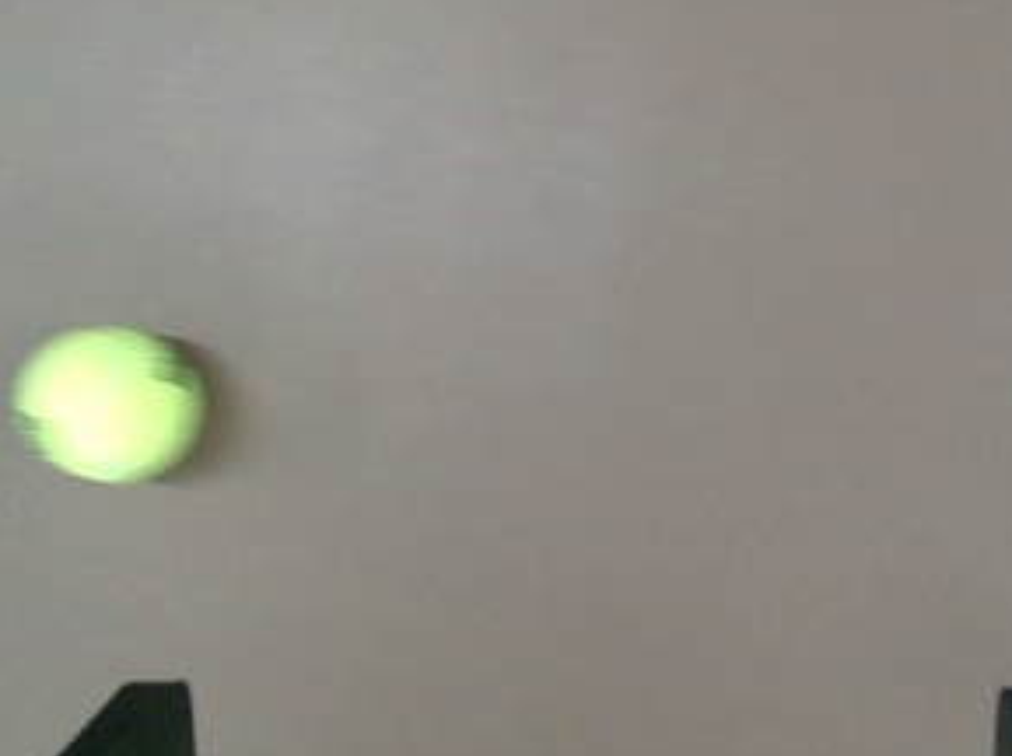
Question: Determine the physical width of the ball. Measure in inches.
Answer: 3.2

